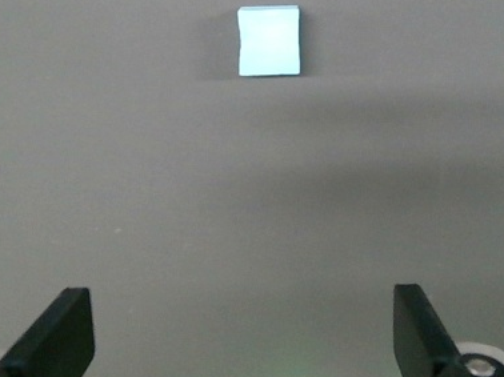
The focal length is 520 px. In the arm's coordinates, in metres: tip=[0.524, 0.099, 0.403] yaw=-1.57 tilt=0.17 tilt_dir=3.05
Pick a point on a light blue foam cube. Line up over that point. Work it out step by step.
Light blue foam cube: at (268, 28)
Where the gripper would land: (273, 84)
Offset right in the image ≈ -0.002 m
Offset up in the image ≈ 0.065 m
Image right, in the arm's axes = (cos(yaw), sin(yaw)) = (cos(-1.57), sin(-1.57)) = (0.001, -1.000)
Image up, in the arm's axes = (-sin(yaw), cos(yaw)) = (1.000, 0.001)
Move = offset right × image right + offset up × image up = -0.002 × (0.001, -1.000) + 0.065 × (1.000, 0.001) = (0.065, 0.002) m
Target = tip + move = (0.524, 0.099) + (0.065, 0.002) = (0.589, 0.101) m
Length of the move = √(0.065² + 0.002²) = 0.065 m
Already lined up (within 0.02 m)? 0.065 ≥ 0.02, so no
